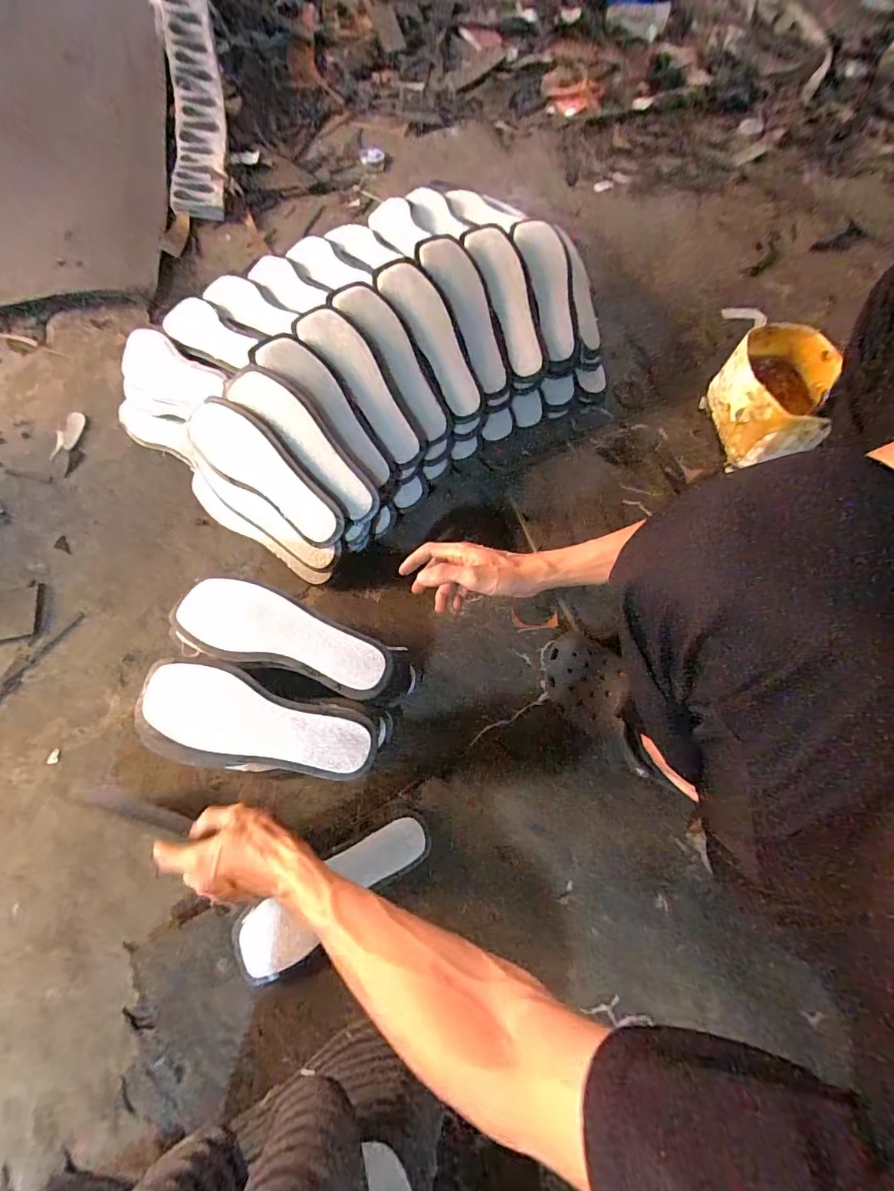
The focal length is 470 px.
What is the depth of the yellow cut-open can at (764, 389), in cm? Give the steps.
Edges: (744, 308), (744, 467)
Physical span ≈ 25.8 cm
Span in pixels = 467 − 308 = 159 px
Depth = focal length × physical span ÷ span in pixels = 470 × 25.8 ÷ 159 = 76.3 cm
